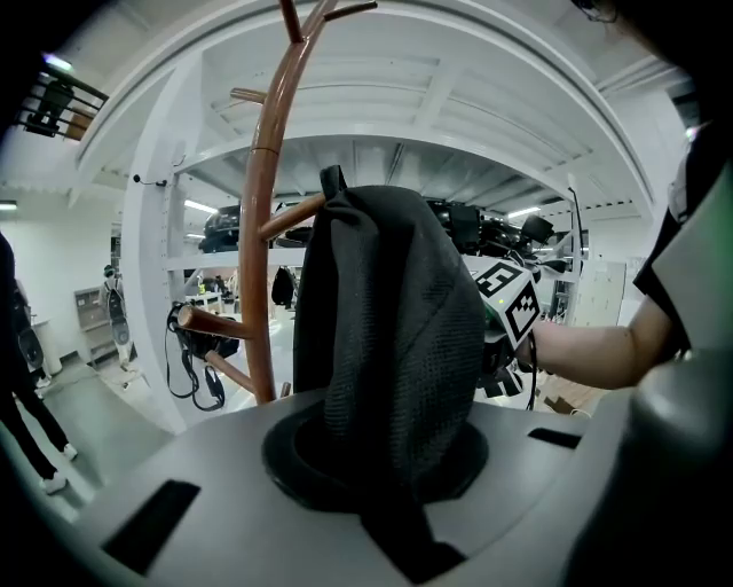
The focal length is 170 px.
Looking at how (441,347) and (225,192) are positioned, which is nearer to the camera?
(441,347)

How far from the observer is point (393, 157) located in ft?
1.971

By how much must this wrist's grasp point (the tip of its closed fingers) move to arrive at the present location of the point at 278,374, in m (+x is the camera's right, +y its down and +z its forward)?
(-0.329, 0.241, 0.456)

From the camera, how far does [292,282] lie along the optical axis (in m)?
1.150

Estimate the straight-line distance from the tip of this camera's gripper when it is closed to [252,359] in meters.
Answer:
0.166

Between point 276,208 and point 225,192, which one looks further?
point 276,208

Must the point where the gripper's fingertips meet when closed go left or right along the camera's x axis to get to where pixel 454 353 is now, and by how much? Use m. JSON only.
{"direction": "right", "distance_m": 0.025}

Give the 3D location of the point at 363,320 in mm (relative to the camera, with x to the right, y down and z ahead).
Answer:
(-1, 11, 73)

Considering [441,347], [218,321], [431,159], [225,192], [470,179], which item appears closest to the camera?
[441,347]

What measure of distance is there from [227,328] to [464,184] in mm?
1091

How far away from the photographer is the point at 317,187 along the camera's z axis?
0.914m

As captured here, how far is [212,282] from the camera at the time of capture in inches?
149.19

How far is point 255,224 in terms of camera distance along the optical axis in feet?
0.499

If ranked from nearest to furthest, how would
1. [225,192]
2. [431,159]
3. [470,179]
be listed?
[431,159], [470,179], [225,192]

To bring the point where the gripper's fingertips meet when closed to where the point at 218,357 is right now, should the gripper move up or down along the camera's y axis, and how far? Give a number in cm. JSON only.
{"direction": "down", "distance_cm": 4.1}

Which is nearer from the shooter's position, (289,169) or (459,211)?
(459,211)

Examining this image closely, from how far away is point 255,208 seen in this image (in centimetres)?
14.8

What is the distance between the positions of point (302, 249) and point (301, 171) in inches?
20.28

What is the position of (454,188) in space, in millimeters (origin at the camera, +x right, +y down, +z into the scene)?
(498, -601, 833)

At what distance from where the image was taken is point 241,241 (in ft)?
0.503

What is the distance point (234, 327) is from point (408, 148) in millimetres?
742

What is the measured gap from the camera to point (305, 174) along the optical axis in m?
0.748

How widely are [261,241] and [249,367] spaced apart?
0.516ft

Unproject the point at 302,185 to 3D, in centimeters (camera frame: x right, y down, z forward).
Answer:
(-36.3, -62.7, 86.7)

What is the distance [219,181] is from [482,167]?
127.8cm

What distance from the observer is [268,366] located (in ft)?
0.643

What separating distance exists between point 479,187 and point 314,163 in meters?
0.852
